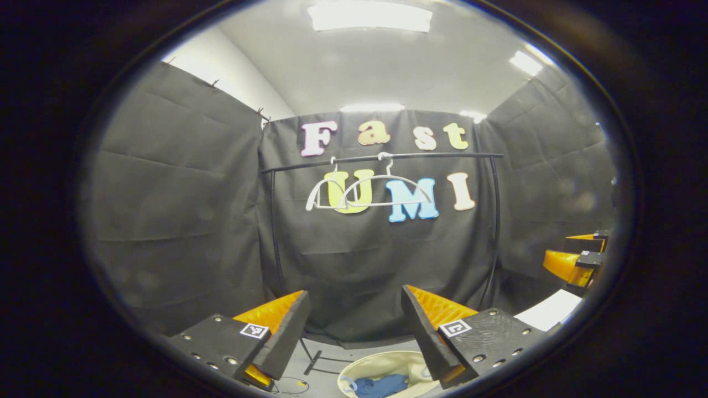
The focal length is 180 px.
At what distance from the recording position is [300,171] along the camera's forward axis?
1176 mm

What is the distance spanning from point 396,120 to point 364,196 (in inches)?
28.87

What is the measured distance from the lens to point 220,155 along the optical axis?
90.7 cm

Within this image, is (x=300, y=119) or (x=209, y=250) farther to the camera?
(x=300, y=119)

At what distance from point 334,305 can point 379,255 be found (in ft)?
1.610

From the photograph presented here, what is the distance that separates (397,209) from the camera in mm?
1043

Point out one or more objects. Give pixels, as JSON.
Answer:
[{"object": "cream laundry hamper", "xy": [359, 367]}, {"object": "blue clothes", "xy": [381, 385]}, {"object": "dark clothes rail", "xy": [383, 157]}]

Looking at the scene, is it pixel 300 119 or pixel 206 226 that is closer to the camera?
pixel 206 226

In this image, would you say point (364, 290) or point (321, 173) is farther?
point (321, 173)

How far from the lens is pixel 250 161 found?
116.5 centimetres

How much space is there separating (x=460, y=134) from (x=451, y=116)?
9.91 inches

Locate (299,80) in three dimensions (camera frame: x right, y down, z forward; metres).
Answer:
(-0.785, -1.993, 1.917)

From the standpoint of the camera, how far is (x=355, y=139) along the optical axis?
1.217m

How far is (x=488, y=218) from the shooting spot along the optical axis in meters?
0.872

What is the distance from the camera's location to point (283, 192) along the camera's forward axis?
1.131 meters

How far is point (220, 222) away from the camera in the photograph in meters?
0.861

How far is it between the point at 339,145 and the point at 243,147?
0.775 m

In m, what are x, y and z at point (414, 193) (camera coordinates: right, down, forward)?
(0.384, -0.054, 1.061)
